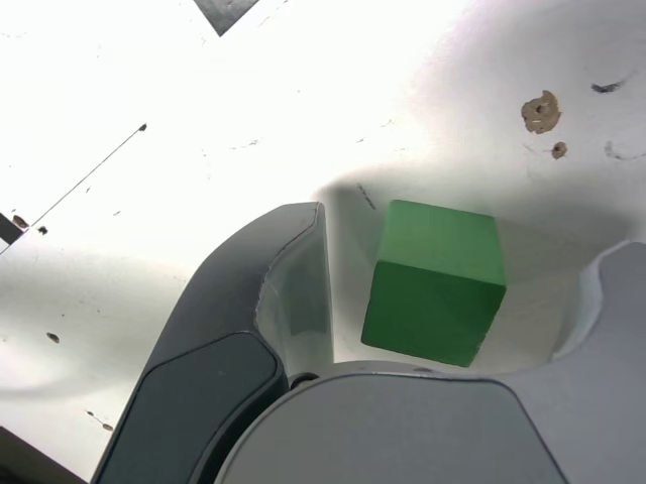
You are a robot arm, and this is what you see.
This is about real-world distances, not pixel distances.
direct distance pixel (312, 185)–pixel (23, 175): 15 centimeters
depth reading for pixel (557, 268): 15 centimeters
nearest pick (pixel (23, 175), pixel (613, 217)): Pixel (613, 217)
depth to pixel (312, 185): 16 centimeters
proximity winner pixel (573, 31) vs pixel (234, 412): Pixel (234, 412)
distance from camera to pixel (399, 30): 12 centimeters
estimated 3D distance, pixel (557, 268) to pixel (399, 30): 11 centimeters
